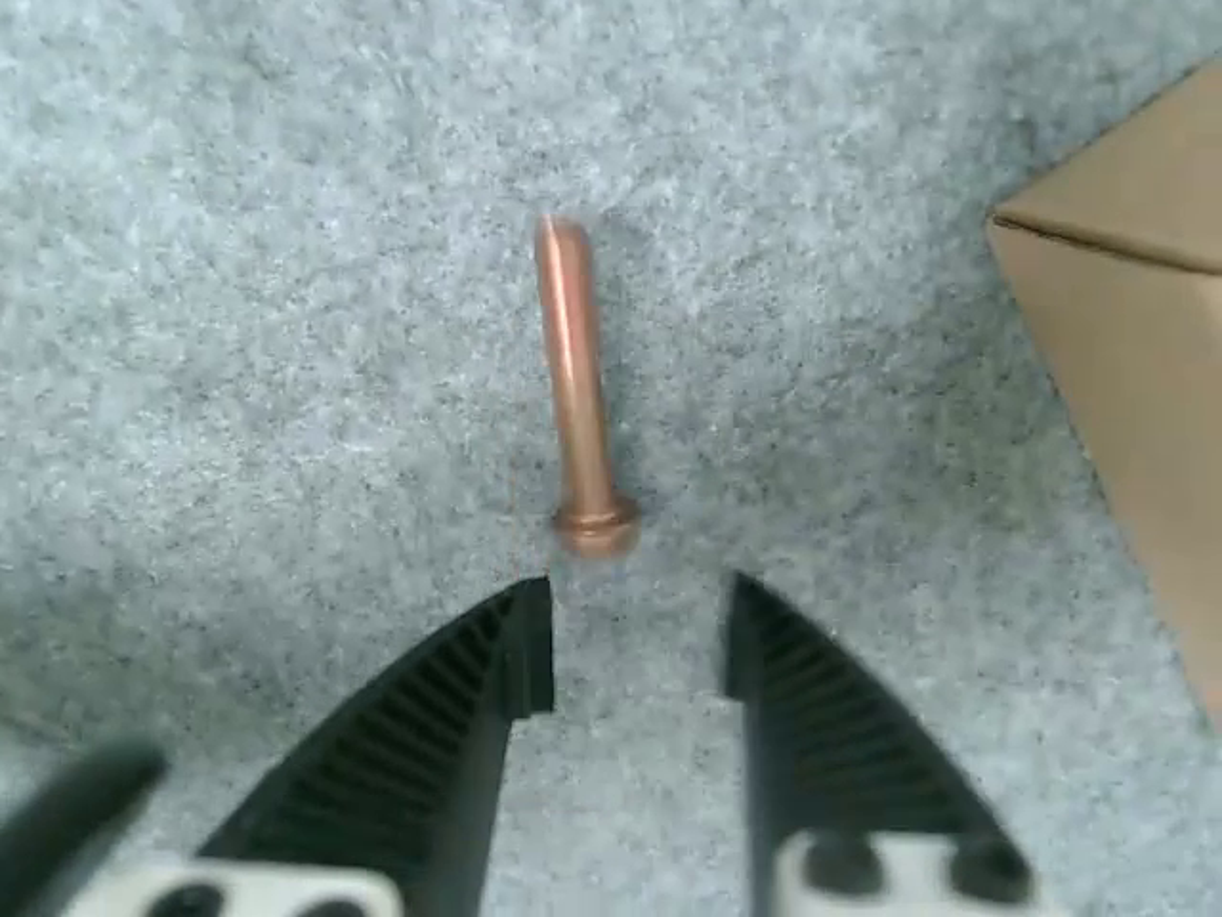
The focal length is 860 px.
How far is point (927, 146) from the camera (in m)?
0.177
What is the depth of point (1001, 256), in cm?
18.5
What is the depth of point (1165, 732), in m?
0.254
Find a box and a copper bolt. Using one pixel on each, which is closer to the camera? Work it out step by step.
Box: at (1146, 346), depth ≈ 15.1 cm
Copper bolt: at (577, 381), depth ≈ 18.0 cm
Comparison: 15.1 < 18.0
Answer: box
